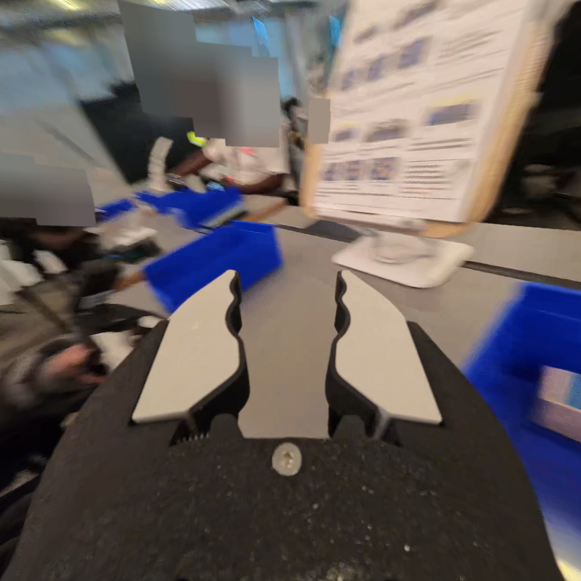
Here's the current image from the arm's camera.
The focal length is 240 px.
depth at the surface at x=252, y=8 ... 394.0 cm.
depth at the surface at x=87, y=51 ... 356.0 cm.
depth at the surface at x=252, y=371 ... 37.0 cm.
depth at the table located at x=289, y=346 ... 39.2 cm.
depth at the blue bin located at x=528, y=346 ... 25.0 cm.
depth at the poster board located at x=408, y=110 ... 34.0 cm.
